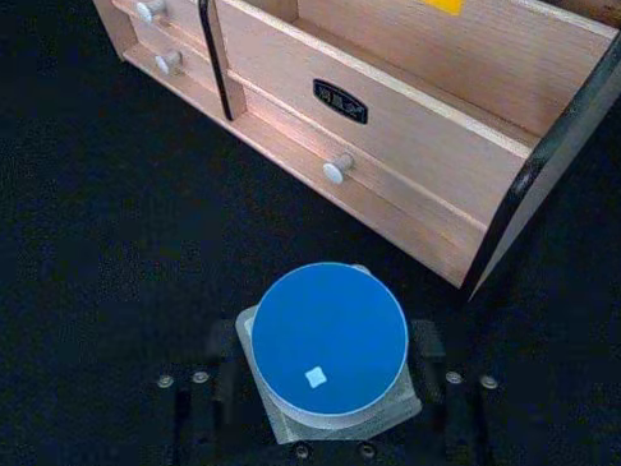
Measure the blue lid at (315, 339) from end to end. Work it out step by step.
Real size: about 4.6 cm
Edges: (252, 339), (406, 339)
Size in the image = 406 - 252 = 154 px
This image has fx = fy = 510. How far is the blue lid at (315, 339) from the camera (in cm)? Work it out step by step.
Distance = focal length * real size / size in the image = 510 * 4.6 / 154 = 15.2 cm
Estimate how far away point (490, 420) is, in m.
0.120
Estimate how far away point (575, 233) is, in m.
0.248
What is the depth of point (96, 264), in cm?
25.6
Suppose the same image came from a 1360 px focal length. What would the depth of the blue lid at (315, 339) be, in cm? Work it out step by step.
Distance = focal length * real size / size in the image = 1360 * 4.6 / 154 = 40.6 cm
